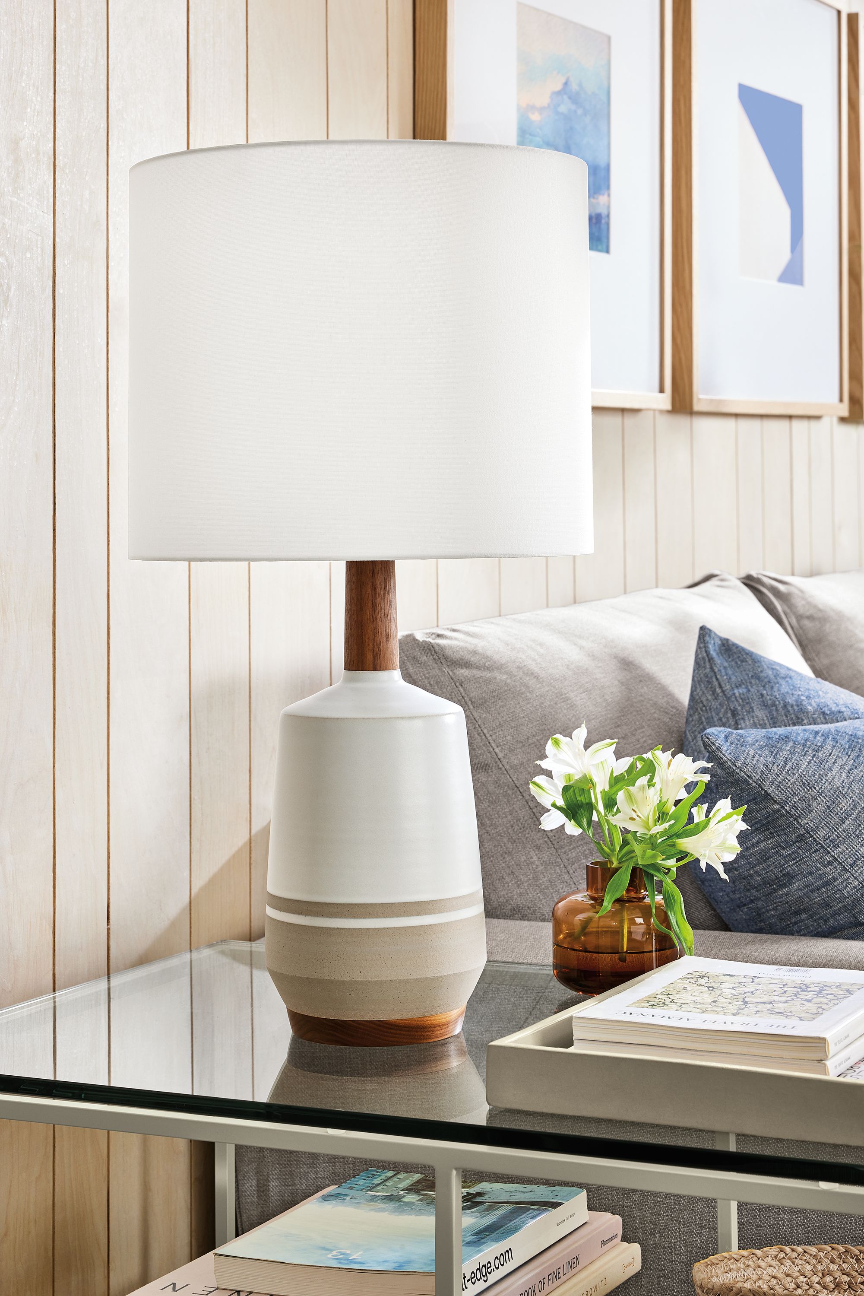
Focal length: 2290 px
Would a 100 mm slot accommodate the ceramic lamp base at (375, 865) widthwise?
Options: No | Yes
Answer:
No
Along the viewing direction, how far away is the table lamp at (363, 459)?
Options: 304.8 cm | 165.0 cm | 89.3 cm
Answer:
165.0 cm
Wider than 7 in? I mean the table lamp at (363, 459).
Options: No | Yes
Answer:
Yes
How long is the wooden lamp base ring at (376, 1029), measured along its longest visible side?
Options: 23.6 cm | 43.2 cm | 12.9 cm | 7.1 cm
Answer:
12.9 cm
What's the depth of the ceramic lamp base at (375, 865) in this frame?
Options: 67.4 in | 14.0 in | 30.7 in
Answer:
67.4 in
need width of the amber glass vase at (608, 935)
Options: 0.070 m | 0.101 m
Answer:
0.101 m
